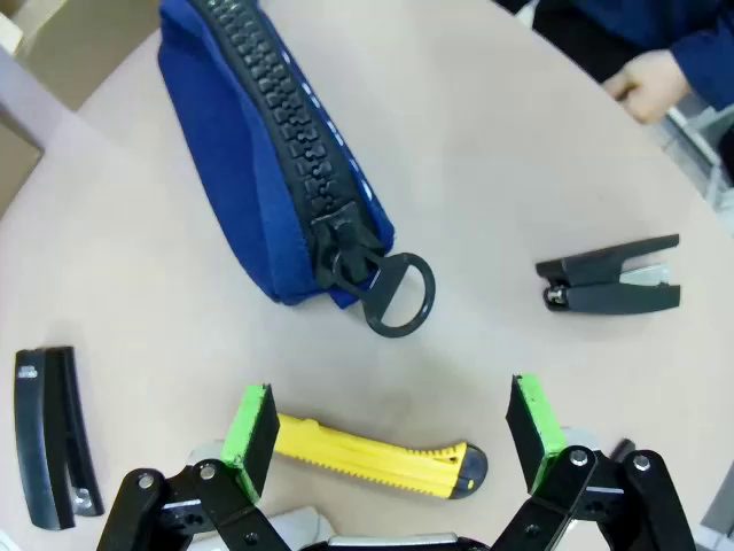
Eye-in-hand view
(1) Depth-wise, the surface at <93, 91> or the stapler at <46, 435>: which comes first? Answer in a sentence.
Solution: Between the surface at <93, 91> and the stapler at <46, 435>, the one closer to the camera is the stapler at <46, 435>.
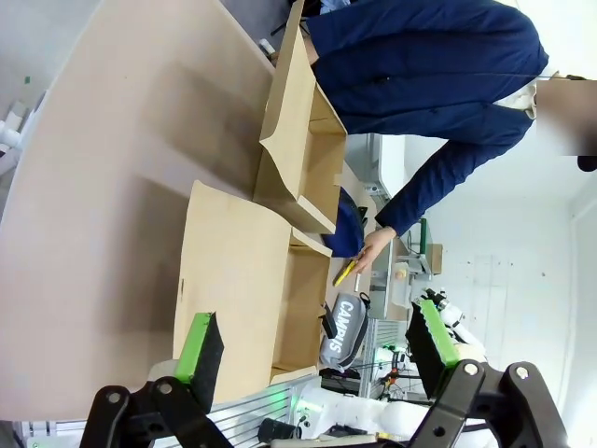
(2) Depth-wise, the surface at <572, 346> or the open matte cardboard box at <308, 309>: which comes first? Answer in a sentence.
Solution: Between the surface at <572, 346> and the open matte cardboard box at <308, 309>, the one closer to the camera is the open matte cardboard box at <308, 309>.
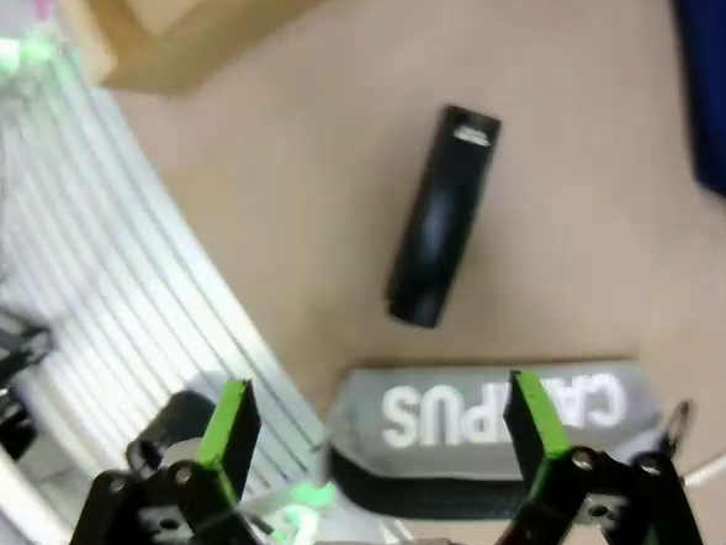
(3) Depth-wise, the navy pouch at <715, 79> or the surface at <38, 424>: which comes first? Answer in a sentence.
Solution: Between the navy pouch at <715, 79> and the surface at <38, 424>, the one closer to the camera is the navy pouch at <715, 79>.
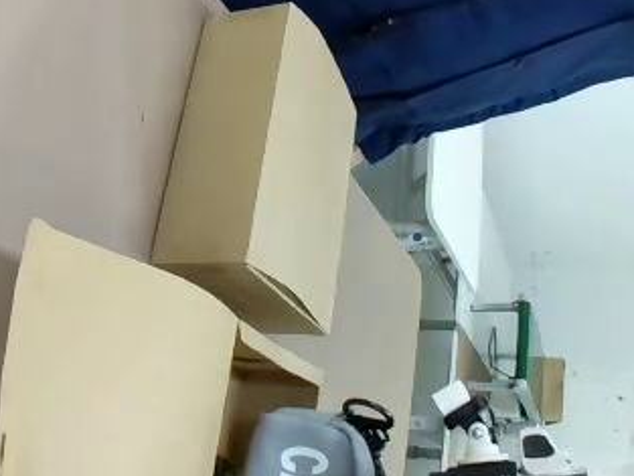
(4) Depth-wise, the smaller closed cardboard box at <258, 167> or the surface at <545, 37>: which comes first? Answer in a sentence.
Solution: Between the smaller closed cardboard box at <258, 167> and the surface at <545, 37>, the one closer to the camera is the smaller closed cardboard box at <258, 167>.
